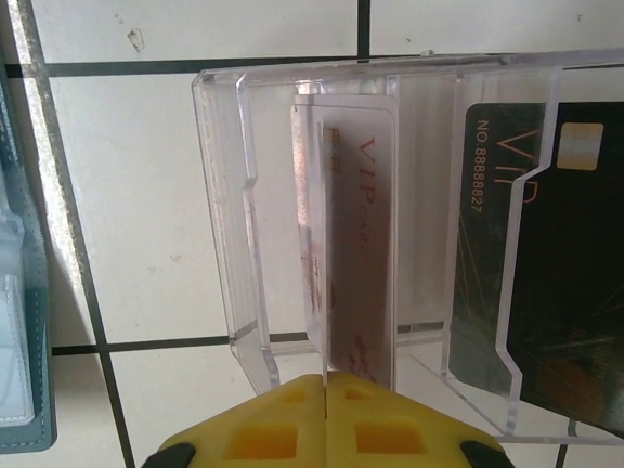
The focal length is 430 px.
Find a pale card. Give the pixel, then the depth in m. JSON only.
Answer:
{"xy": [359, 235], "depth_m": 0.092}

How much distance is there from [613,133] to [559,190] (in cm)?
1.6

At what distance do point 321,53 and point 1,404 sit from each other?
16.0 centimetres

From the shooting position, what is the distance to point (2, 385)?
145 mm

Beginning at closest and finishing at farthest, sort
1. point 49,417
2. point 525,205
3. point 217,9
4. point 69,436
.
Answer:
point 525,205, point 217,9, point 49,417, point 69,436

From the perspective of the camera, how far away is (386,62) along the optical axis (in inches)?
5.24

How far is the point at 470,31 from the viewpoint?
136mm

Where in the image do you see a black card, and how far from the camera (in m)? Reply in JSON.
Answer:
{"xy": [575, 278], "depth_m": 0.107}

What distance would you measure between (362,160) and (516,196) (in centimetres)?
4.5

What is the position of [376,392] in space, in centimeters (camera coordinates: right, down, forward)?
(1.2, 2.9, 7.8)

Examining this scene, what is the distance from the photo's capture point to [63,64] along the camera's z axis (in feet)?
0.428

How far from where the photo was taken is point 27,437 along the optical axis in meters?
0.150

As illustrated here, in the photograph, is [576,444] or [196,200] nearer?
[196,200]

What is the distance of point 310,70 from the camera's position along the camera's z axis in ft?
0.442

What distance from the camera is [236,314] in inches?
6.40

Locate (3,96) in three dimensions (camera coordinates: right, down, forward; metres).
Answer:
(-0.093, -0.041, 0.128)

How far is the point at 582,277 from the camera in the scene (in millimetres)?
106

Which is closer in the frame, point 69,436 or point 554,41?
point 554,41

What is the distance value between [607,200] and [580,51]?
0.229 ft
